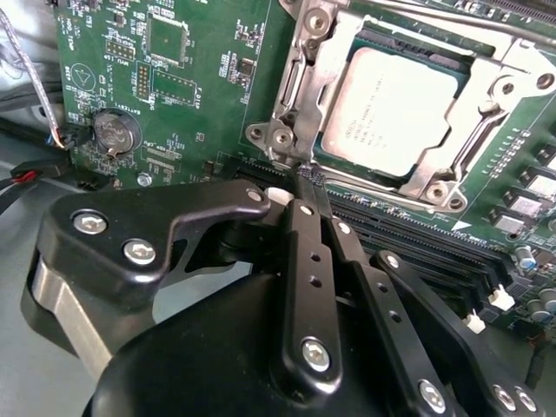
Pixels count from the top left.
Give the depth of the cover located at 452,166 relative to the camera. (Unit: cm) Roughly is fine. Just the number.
14

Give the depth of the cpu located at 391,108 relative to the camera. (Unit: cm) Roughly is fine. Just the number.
13

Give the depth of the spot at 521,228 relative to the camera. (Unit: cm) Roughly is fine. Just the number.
15

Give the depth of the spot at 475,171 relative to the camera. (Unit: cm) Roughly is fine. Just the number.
14

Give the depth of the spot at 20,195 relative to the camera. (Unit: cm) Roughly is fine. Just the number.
16

